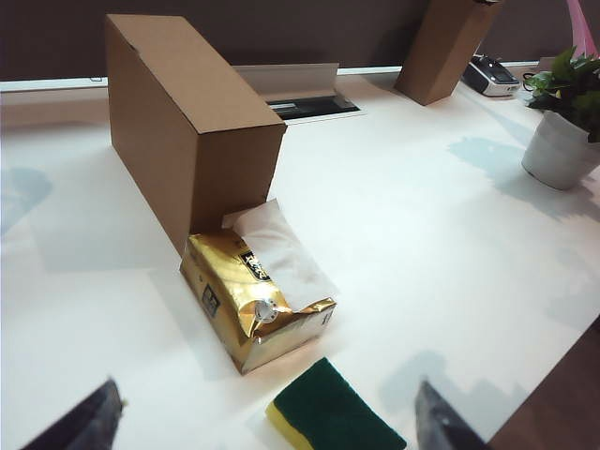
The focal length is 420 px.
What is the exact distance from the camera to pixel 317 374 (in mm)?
384

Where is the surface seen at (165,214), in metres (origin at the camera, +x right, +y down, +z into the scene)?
(-0.160, -0.013, 0.478)

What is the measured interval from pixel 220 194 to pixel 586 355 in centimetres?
175.5

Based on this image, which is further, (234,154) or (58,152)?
(58,152)

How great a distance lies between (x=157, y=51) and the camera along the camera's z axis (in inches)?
17.19

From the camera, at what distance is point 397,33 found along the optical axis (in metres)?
1.00

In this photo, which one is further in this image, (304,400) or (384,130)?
(384,130)

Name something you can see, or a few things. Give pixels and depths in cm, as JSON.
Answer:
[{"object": "potted plant", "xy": [564, 116], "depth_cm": 80.6}, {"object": "tissue pack", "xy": [255, 298], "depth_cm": 38.4}, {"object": "cardboard box", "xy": [183, 116], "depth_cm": 37.0}]

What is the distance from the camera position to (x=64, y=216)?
0.47m

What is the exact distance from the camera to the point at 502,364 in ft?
1.63

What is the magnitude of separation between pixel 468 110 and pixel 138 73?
885mm

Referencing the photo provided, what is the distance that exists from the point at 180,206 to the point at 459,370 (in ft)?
1.14

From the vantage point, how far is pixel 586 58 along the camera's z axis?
0.79 metres

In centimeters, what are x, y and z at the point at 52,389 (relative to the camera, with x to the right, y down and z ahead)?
(-20.3, 13.0, 33.9)

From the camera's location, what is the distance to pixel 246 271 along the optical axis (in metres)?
0.40

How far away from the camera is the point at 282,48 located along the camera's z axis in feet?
2.71

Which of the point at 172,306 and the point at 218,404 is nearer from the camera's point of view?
the point at 218,404

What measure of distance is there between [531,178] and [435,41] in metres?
0.36
